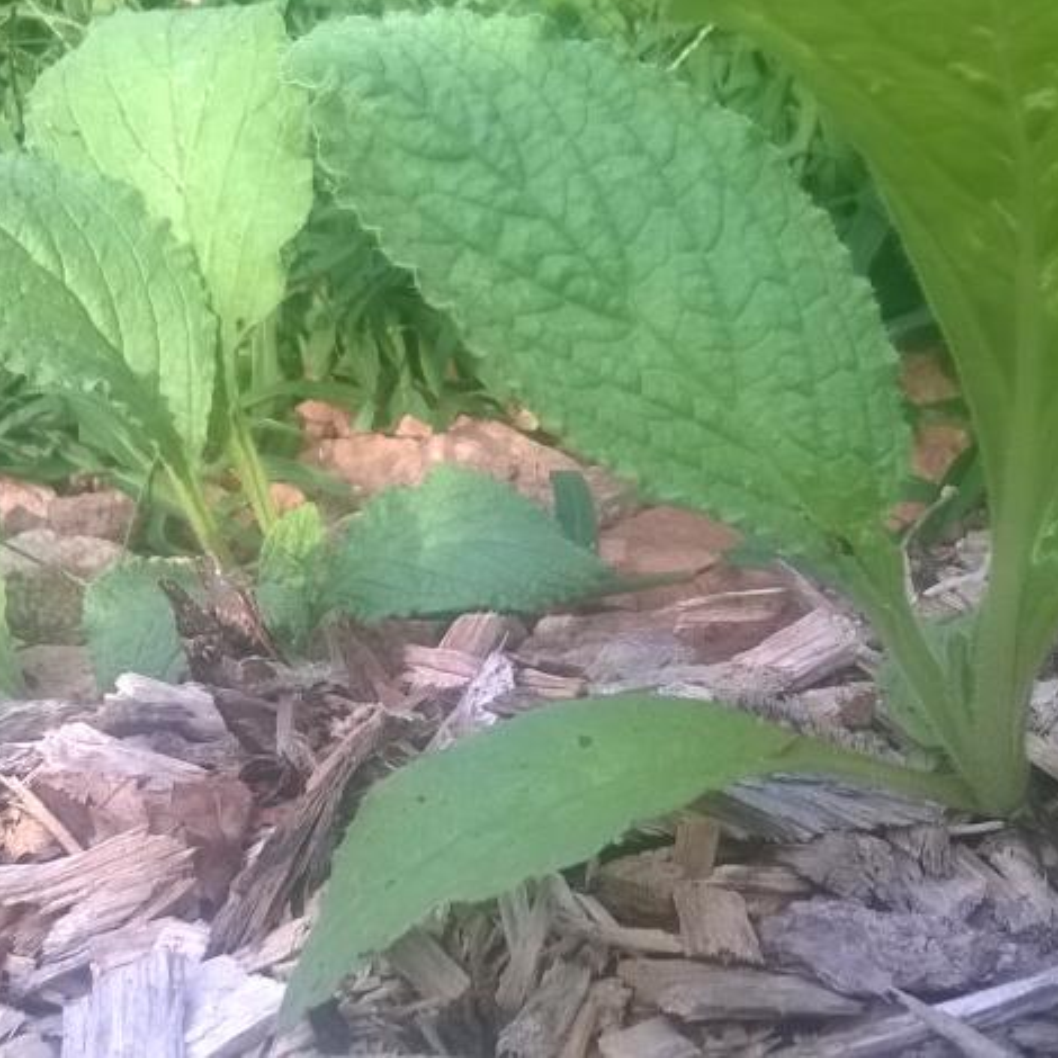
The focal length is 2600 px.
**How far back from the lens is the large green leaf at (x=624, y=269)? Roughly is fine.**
0.47 meters

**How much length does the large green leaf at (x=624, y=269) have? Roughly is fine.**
0.13 meters

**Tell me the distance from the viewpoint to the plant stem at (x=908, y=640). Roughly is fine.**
0.49 meters

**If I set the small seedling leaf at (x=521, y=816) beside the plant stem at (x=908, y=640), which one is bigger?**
The small seedling leaf

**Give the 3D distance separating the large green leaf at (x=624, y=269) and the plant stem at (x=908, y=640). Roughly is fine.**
0.09 meters

